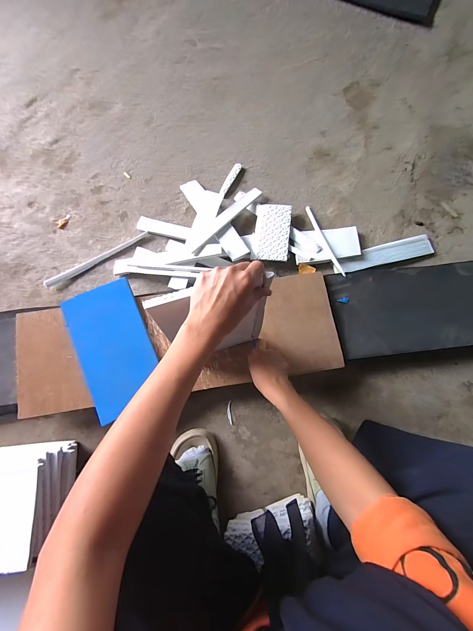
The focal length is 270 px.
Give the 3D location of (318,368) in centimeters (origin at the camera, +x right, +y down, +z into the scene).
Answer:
(18.1, 11.8, 59.7)

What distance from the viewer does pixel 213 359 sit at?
0.598 metres

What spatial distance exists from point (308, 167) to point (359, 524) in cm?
84.1

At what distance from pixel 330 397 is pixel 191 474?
1.149 ft

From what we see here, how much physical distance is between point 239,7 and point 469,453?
1.412 meters

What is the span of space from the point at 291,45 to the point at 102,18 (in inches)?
25.44

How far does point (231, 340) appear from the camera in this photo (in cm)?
56.4

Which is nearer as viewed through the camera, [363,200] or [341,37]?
[363,200]

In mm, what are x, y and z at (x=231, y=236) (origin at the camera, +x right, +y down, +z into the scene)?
(-13, -204, 698)

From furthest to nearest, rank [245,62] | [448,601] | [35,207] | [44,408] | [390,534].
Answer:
1. [245,62]
2. [35,207]
3. [44,408]
4. [390,534]
5. [448,601]

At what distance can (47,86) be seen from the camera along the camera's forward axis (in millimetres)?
826

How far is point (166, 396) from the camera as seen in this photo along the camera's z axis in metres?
0.257

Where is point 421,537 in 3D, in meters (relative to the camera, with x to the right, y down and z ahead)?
(0.158, 0.190, 0.230)

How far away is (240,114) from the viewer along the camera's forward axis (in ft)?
2.704

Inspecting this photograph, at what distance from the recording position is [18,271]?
0.693 meters

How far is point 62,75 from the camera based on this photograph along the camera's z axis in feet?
2.756

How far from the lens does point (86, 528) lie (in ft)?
0.630

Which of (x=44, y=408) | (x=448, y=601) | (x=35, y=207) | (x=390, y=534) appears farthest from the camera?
(x=35, y=207)

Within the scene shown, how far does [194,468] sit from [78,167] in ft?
2.797

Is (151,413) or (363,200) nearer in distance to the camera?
(151,413)

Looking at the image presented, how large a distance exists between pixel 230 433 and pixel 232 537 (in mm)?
187

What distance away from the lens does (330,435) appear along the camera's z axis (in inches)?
13.42

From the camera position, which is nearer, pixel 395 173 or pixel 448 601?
pixel 448 601
